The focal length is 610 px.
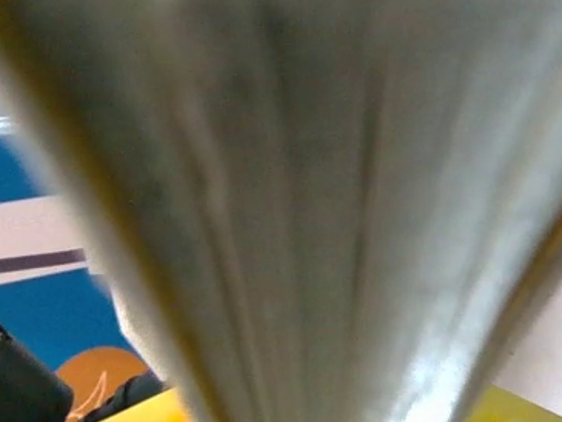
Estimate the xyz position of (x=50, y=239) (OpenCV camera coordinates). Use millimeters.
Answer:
(-306, 36, 834)

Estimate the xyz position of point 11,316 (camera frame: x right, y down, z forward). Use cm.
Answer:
(-33.6, 13.1, 79.7)

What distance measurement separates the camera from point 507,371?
0.344m

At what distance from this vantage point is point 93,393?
0.791 meters

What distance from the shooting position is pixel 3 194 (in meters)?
0.839

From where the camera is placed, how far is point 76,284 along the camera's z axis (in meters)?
0.827

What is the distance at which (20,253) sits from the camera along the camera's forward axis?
82.3 centimetres

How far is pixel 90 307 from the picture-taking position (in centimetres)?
82.3

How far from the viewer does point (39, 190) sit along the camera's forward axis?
33.47 inches

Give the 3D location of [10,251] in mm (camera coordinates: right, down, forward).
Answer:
(-351, 51, 820)

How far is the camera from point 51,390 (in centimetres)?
29.6

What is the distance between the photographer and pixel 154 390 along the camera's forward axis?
0.999 ft
